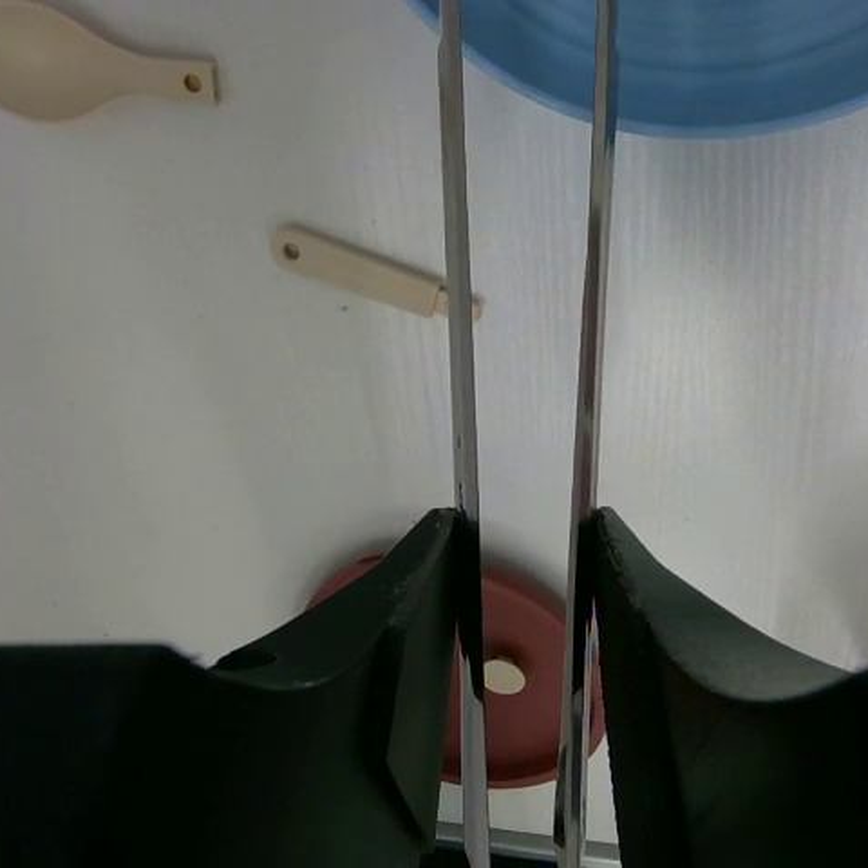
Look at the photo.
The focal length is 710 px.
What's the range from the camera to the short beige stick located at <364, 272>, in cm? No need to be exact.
Approximately 24 centimeters.
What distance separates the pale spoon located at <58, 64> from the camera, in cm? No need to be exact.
Approximately 21 centimeters.
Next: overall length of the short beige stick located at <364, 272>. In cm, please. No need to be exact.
Approximately 6 centimeters.
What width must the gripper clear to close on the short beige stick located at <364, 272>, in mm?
Approximately 16 millimeters.
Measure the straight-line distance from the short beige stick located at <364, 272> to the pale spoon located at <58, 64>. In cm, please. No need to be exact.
Approximately 11 centimeters.
